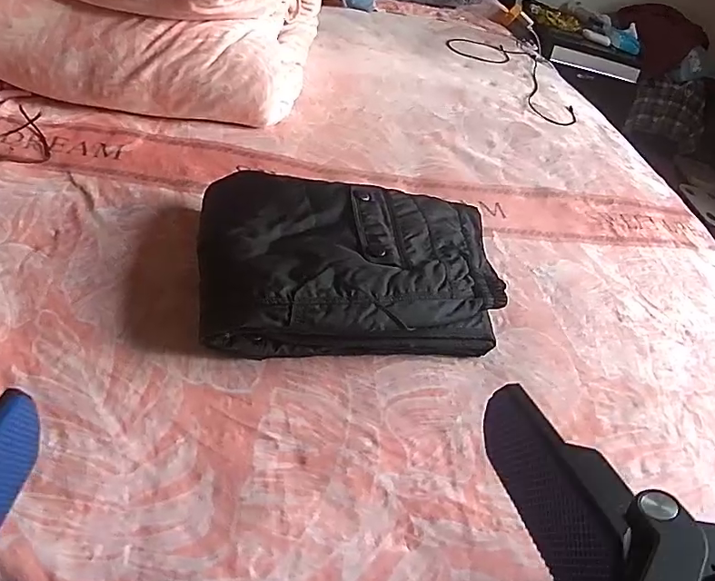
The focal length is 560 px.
Prompt: Let me know the depth of the folded pink comforter at (143, 2). (in cm) Return JSON.
Response: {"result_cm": 73.3}

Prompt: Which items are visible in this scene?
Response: Folded black garment, pink bedding, cables, gripper fingers

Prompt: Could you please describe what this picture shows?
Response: A folded black garment lies on a bed covered with a pink patterned sheet, with gripper fingers visible at the lower edges and pink folded fabric behind it.

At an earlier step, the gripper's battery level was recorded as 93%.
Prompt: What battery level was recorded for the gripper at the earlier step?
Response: 93%

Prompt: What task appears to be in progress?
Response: Folding a garment on a bed

